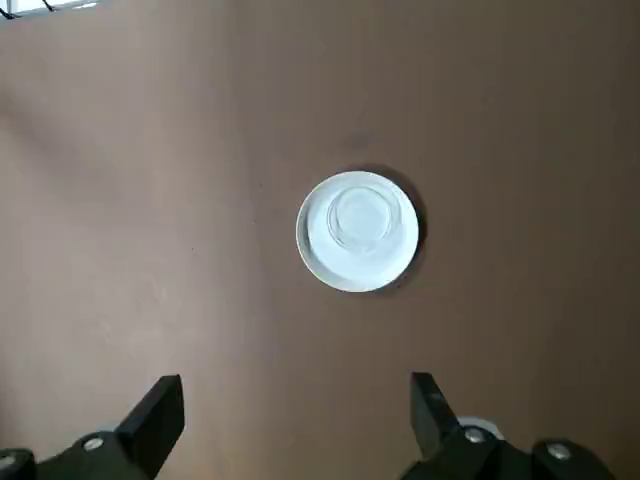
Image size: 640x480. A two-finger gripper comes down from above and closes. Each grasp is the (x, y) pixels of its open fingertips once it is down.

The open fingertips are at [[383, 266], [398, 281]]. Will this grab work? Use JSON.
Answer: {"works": true}

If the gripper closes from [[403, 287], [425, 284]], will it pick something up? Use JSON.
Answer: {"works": false, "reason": "misses"}

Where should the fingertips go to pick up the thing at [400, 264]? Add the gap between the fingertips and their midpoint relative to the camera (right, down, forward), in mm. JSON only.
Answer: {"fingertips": [[400, 228], [423, 226]], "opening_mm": 35, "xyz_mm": [137, -22, 590]}

